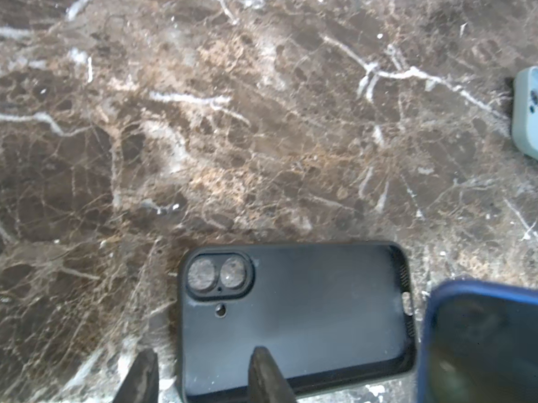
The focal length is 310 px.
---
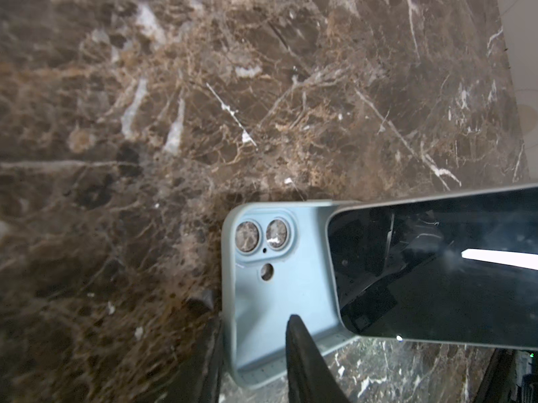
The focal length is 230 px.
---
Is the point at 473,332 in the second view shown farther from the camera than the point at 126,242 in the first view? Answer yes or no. no
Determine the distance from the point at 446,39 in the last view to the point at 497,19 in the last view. roughly 20.0 cm
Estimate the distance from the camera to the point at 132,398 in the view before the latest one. roughly 6.9 cm
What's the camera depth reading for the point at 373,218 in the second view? roughly 11.4 cm
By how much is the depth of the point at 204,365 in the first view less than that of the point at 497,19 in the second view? 20.2 cm
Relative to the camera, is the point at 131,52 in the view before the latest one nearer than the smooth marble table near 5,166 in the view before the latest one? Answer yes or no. no
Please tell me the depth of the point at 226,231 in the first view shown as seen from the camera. roughly 16.8 cm
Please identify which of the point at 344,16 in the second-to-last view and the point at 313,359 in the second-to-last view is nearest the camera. the point at 313,359 in the second-to-last view
